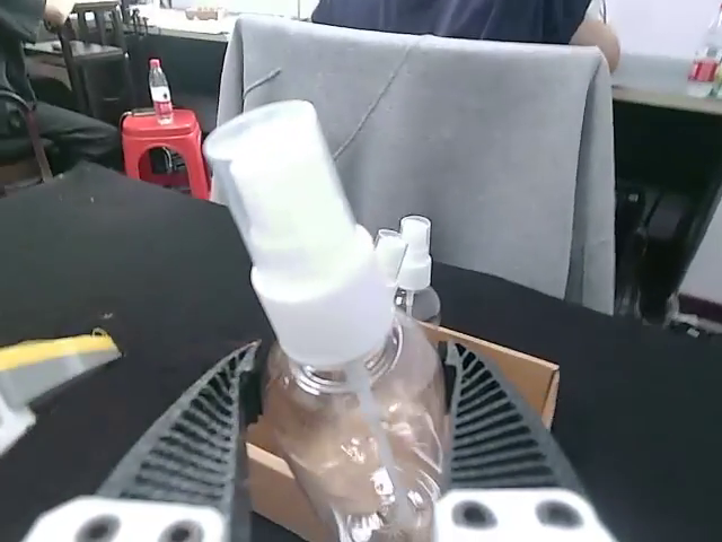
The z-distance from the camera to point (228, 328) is forty-two centimetres.
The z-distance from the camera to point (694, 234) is one hundred fifty-seven centimetres.
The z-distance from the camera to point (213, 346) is forty centimetres.
